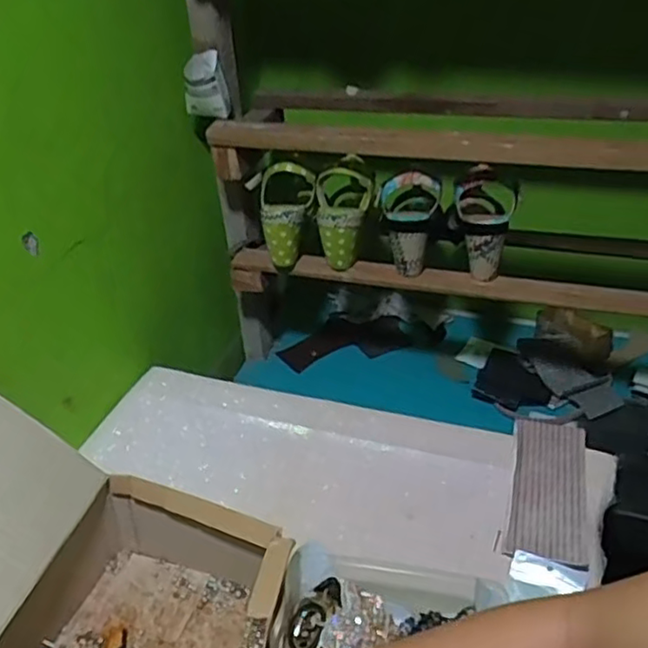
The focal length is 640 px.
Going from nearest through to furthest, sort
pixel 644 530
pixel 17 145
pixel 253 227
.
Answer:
pixel 17 145, pixel 644 530, pixel 253 227

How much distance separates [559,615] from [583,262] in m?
0.747

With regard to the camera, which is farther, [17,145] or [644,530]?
[644,530]

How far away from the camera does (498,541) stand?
678 millimetres

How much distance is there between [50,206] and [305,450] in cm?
40.5

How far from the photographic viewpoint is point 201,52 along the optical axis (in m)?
0.873

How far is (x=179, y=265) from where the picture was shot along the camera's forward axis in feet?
3.229

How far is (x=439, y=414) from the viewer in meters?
1.073

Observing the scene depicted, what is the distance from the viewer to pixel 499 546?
26.54 inches

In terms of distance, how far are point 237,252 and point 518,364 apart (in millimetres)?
508

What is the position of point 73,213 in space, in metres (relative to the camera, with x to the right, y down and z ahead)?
(-0.295, -0.130, 0.757)

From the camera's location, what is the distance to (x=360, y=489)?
74.0cm

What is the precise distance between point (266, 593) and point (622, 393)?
0.728 m

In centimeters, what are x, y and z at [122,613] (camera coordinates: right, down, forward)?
(-19.4, 28.0, 62.2)

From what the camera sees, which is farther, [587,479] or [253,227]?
[253,227]

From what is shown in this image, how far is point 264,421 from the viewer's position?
2.679 feet

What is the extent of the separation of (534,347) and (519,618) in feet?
2.560

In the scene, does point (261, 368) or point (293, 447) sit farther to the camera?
point (261, 368)

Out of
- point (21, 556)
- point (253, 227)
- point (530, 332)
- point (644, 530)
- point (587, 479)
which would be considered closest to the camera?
point (21, 556)

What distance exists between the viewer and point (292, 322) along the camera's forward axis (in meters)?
1.247

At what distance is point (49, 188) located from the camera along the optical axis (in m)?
0.710

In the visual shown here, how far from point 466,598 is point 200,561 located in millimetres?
264

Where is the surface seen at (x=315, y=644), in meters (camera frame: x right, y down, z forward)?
(-0.007, 0.271, 0.547)
